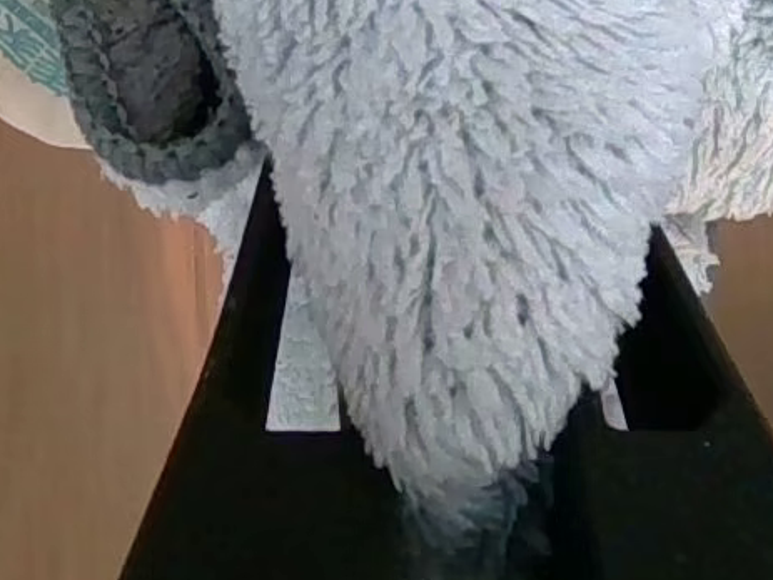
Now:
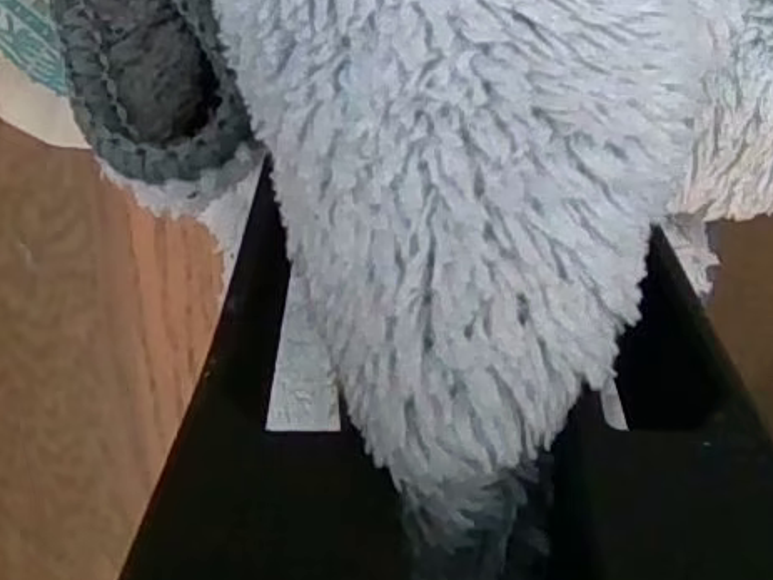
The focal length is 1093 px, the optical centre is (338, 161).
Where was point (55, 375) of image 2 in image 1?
[94, 437]
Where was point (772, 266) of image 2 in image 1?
out of view
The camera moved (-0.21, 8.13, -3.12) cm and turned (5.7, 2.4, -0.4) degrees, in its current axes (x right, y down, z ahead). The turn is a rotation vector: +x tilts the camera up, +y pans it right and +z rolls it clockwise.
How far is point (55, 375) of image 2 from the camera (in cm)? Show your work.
Same point in image 1: (94, 437)
Lens distortion: small
Without the rotation = (94, 437) rotated by (-5.7, -2.4, 0.4) degrees = (35, 558)
Parallax in y = 558 − 375 = 183 px
Pixels from centre = 558 − 161 = 397 px
Depth = (focal length × move down − pixels from centre × move ahead) / parallax = (1093 × 8.13 − 397 × (-3.12)) / 183 = (8886.09 − (-1238.64)) / 183 = 10124.73 / 183 = 55.3 cm
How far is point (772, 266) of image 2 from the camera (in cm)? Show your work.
Same point in image 1: out of view, so can't triangulate
Estimated depth ≈ 51.8 cm
